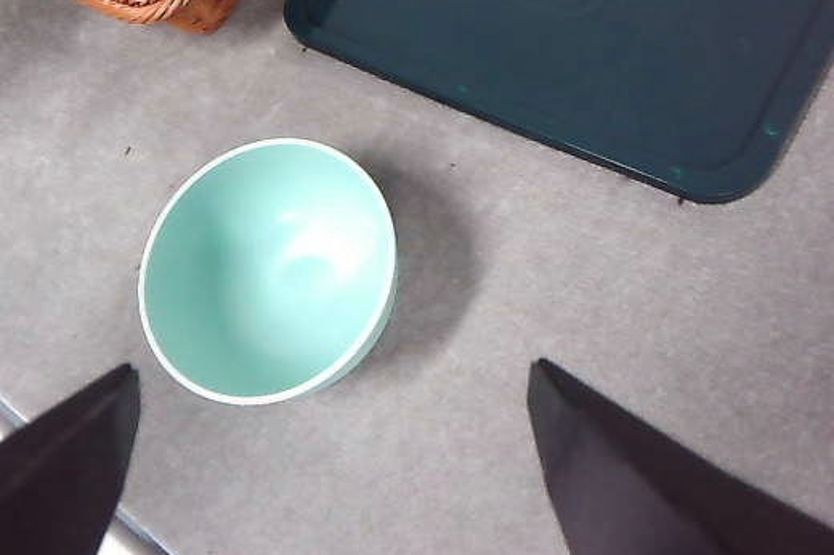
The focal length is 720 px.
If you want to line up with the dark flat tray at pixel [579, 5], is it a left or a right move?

Confirmed: right.

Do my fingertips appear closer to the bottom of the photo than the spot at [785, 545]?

No.

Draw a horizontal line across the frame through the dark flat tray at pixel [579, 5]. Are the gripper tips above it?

No.

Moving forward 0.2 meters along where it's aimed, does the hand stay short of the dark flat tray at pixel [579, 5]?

yes

